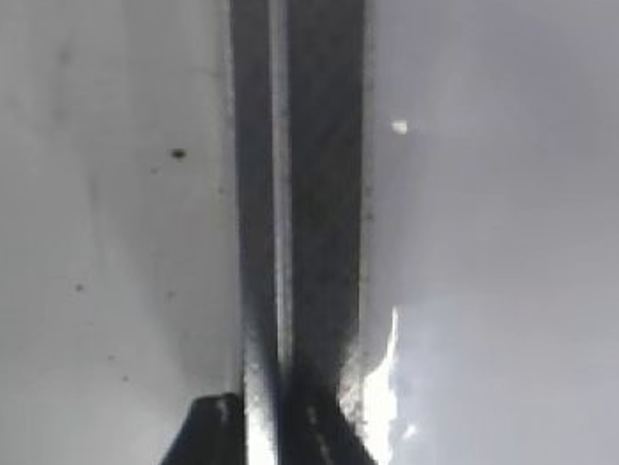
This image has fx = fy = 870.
The frame strip at (315, 103) is how far from the camera (inches)?
=> Roughly 4.2 in from the viewpoint.
So how far away from us is the point at (471, 313) in this picture (inches)?
=> About 4.7 in.
Seen from the camera, which is farther off, the point at (382, 462) or the point at (126, 85)?
=> The point at (382, 462) is further.
Estimate the camera's range to the point at (290, 404). Measure in inches.
=> Approximately 4.8 in.
Estimate how far from the lens the point at (428, 241) is. Measure in inches.
=> 4.5 in from the camera.
From this vantage point, how far off is the point at (13, 435) (inches)?
=> 4.8 in or so.
